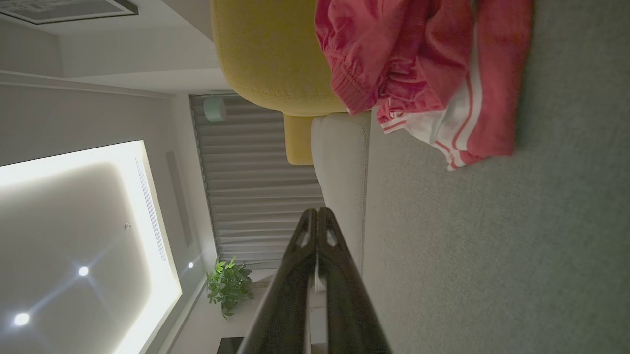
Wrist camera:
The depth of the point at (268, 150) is 3.88 metres.
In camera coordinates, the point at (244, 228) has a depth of 4.27 metres.
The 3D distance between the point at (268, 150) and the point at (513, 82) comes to 3.92 metres.
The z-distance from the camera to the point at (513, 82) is 0.12 metres.
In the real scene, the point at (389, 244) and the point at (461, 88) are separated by 0.20 metres, point to point.
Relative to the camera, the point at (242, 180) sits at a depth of 4.01 metres.
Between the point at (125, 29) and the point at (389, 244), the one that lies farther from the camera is the point at (125, 29).
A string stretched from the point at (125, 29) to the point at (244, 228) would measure 3.19 metres.
